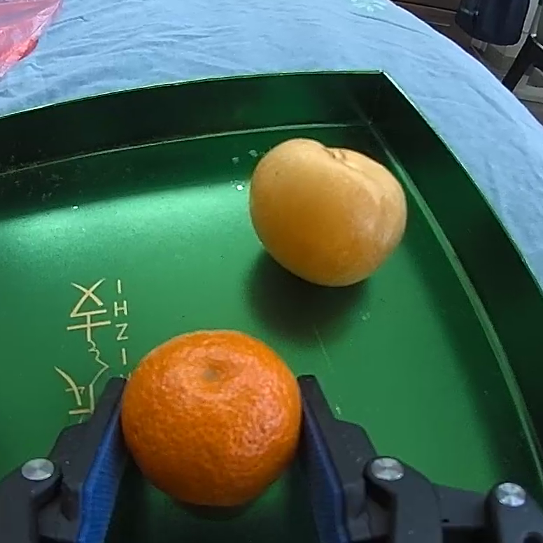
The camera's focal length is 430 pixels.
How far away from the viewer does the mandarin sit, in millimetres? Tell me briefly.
Roughly 91 mm from the viewpoint.
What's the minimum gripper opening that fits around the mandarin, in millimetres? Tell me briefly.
44 mm, roughly.
